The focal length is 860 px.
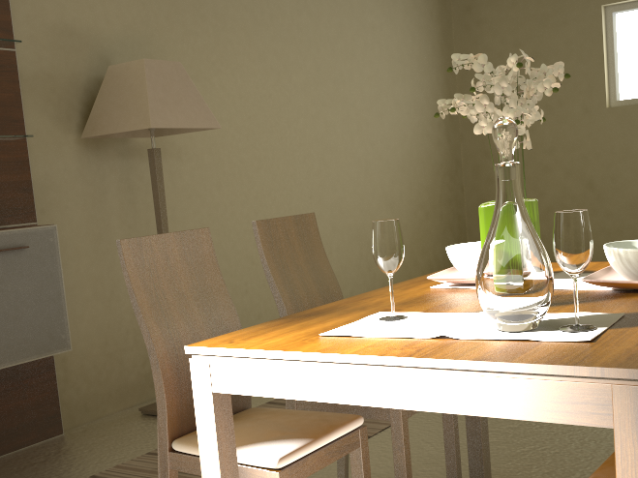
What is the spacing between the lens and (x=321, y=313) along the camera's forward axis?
2.18 metres

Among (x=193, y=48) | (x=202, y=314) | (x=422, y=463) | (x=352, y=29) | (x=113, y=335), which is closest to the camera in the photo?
(x=202, y=314)

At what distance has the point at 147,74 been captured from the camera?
13.7 ft

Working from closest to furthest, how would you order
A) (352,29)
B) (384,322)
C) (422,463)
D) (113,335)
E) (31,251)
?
(384,322), (422,463), (31,251), (113,335), (352,29)

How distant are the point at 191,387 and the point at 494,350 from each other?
1062 millimetres

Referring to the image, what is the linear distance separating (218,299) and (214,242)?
270 centimetres

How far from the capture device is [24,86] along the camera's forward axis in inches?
164

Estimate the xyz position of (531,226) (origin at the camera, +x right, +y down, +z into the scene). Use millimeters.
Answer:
(420, -24, 1692)

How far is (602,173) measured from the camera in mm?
7311

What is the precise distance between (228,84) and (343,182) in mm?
1362

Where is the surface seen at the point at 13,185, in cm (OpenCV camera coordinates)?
(-142, -25, 404)

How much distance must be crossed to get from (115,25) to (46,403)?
2.01m

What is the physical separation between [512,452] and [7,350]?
211 cm

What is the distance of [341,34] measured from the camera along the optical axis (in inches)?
253

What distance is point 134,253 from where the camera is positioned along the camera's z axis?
2338 mm

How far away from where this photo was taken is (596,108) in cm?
729

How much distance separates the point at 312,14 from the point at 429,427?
11.2 feet

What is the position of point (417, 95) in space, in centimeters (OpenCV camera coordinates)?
(85, -123, 738)

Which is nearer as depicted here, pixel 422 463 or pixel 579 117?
pixel 422 463

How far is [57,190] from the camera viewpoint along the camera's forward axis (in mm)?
4292

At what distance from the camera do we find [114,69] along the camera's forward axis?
4.32 m

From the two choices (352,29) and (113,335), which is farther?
(352,29)

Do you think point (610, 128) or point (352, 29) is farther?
point (610, 128)
